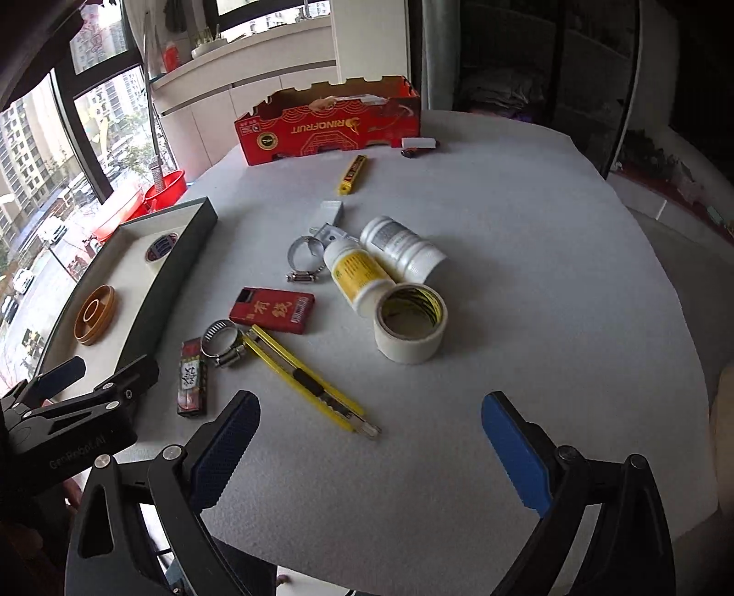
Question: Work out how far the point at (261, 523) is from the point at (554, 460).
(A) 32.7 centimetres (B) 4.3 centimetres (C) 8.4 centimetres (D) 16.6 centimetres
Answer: D

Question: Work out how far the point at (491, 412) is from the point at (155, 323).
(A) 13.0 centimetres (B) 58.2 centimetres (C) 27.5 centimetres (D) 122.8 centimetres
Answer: C

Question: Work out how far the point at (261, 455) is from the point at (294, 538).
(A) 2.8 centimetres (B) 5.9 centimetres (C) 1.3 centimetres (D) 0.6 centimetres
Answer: B

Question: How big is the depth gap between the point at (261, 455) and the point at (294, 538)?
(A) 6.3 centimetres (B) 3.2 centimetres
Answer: B

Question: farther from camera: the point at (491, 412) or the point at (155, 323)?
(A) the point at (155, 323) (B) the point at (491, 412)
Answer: A

